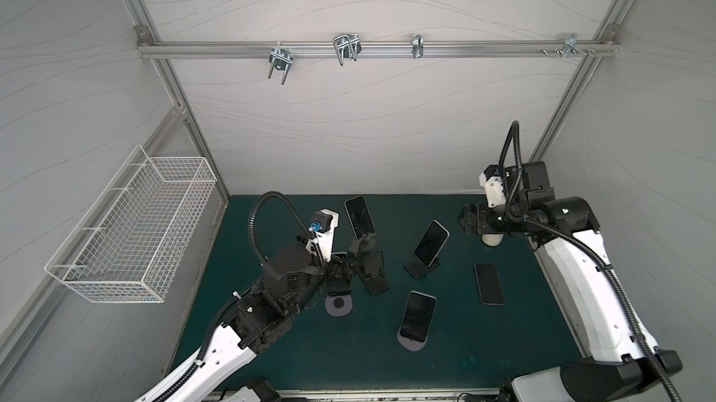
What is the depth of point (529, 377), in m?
0.62
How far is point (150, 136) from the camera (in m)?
0.83
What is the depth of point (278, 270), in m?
0.46
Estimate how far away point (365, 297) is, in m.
0.96
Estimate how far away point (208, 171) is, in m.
0.80
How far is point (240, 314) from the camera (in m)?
0.48
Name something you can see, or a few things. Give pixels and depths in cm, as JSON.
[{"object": "black round stand back", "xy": [365, 246], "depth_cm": 109.2}, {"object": "grey round stand front", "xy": [415, 345], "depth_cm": 85.4}, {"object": "white wire basket", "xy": [130, 243], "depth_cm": 69.6}]
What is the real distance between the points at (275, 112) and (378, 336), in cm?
76.8
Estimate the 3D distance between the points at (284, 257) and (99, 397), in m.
0.56
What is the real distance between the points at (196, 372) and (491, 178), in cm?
62.9
